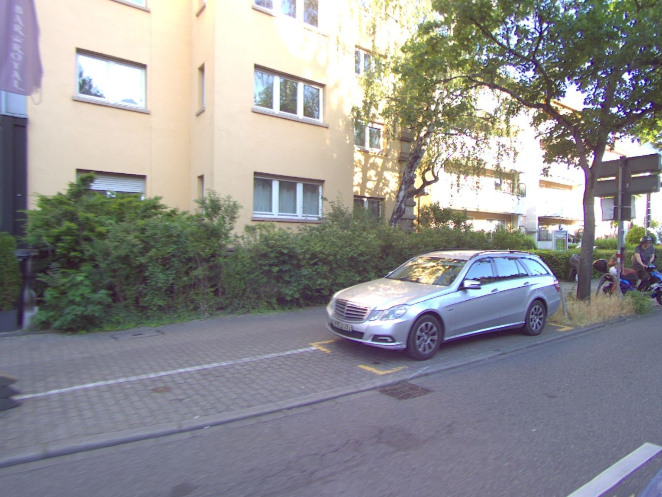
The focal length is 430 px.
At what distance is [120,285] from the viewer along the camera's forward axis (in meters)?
8.29

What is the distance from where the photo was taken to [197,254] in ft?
30.1

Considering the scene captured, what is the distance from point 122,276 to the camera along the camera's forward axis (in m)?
8.05

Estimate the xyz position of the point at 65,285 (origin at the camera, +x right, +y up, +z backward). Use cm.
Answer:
(-461, -62, -749)

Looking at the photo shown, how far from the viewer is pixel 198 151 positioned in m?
12.5

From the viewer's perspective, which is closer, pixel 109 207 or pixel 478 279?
pixel 478 279

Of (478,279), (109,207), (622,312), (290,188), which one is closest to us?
(478,279)

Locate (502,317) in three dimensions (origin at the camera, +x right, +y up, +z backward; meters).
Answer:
(2.85, -1.10, -7.12)

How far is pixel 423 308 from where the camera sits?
600 cm

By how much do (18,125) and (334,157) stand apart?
8.50 meters

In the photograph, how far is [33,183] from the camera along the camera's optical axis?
10887 mm

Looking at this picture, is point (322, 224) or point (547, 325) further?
point (322, 224)

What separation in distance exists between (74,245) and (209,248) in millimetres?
2450

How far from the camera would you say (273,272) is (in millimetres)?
9711

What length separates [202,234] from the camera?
992 centimetres

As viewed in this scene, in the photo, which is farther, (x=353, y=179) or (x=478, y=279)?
(x=353, y=179)

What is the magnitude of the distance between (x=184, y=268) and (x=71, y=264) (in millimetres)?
2086

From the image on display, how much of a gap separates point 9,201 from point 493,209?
24.9m

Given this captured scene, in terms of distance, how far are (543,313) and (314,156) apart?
27.1 ft

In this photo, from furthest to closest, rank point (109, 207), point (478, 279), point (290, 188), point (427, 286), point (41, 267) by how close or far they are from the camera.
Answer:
point (290, 188)
point (109, 207)
point (41, 267)
point (478, 279)
point (427, 286)

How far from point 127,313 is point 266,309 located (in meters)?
2.80

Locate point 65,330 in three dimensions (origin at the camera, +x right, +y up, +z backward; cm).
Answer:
(-456, -135, -741)

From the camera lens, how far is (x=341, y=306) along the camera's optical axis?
6.51 metres
